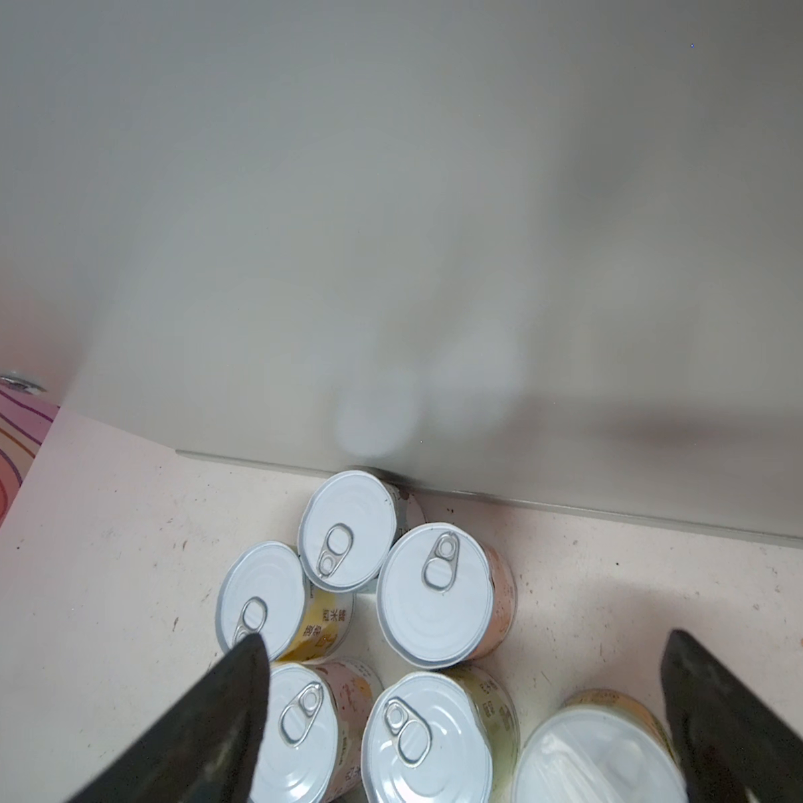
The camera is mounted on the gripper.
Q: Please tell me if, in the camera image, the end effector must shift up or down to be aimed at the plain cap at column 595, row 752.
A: down
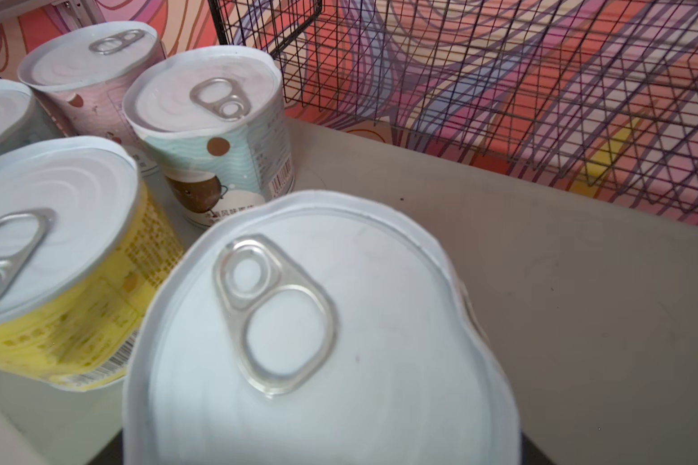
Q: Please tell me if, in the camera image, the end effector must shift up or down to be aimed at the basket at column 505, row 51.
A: up
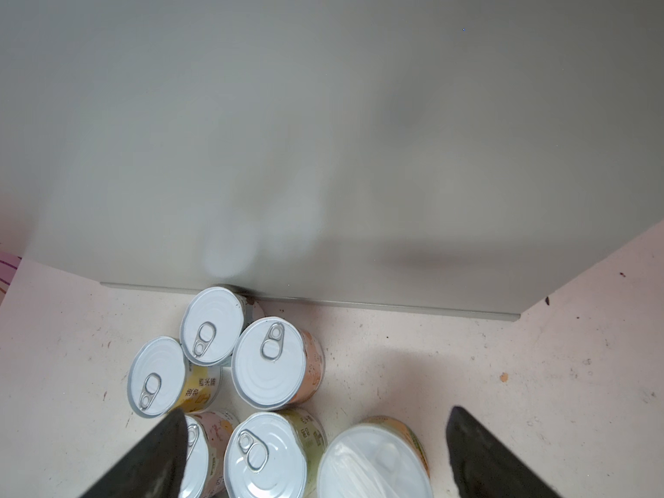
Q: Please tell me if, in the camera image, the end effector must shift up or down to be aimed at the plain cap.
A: down
